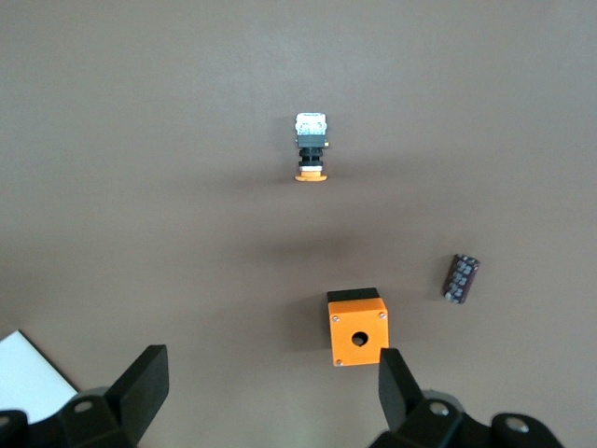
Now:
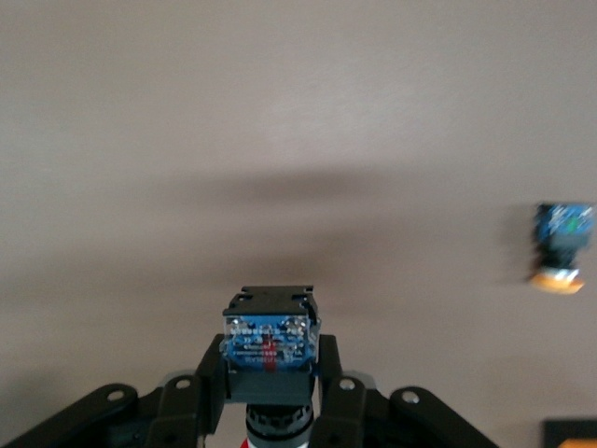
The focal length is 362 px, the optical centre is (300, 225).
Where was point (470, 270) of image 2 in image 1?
[254, 172]
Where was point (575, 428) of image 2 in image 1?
[349, 295]
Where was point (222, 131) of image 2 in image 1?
[43, 63]
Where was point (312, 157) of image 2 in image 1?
[118, 84]
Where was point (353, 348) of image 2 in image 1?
[174, 240]
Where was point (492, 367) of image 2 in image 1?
[284, 251]
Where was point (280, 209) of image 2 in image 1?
[100, 128]
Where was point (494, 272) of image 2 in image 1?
[273, 173]
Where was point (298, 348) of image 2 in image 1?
out of view
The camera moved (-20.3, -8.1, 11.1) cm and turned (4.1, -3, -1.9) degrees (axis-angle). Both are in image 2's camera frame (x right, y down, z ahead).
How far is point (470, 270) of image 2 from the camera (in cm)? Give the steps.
Same point in image 1: (254, 172)
Lens distortion: small
Corrected for the turn = (254, 172) rotated by (-4.1, 3, 1.9) degrees = (275, 197)
Parallax in x = 275 − 470 = -195 px
Pixels from centre = 275 − 300 = -25 px
Depth = (focal length × move right − pixels from centre × move ahead) / parallax = (362 × (-20.3) − (-25) × 11.1) / (-195) = (-7348.6 − (-277.5)) / (-195) = -7071.1 / (-195) = 36.3 cm
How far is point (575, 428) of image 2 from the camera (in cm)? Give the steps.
Same point in image 1: (349, 295)
Lens distortion: small
Corrected for the turn = (349, 295) rotated by (-4.1, 3, 1.9) degrees = (367, 325)
Parallax in x = 367 − 575 = -208 px
Pixels from centre = 367 − 300 = 67 px
Depth = (focal length × move right − pixels from centre × move ahead) / parallax = (362 × (-20.3) − 67 × 11.1) / (-208) = (-7348.6 − 743.7) / (-208) = -8092.3 / (-208) = 38.9 cm
